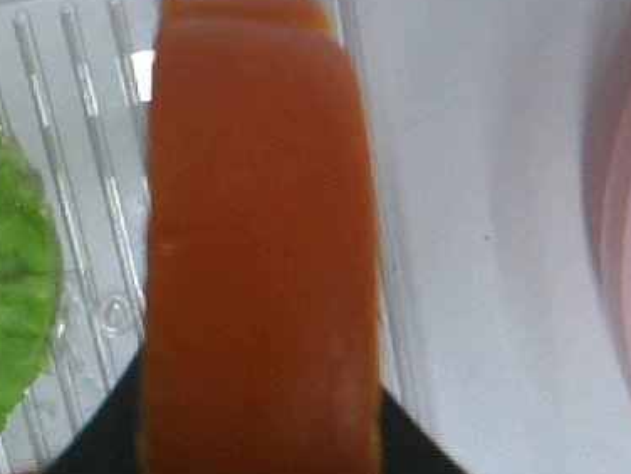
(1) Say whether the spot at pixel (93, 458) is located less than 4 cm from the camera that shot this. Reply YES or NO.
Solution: NO
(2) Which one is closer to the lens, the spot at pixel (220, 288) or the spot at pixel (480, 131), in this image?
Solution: The spot at pixel (220, 288)
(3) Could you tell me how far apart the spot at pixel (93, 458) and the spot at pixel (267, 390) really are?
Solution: 3.1 cm
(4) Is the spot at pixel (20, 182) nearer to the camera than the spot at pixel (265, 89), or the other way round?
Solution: The spot at pixel (265, 89)
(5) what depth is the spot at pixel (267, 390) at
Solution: 6.3 cm
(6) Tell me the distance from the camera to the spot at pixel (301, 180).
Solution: 6.5 cm
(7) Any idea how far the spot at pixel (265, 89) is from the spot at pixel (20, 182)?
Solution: 14.1 cm
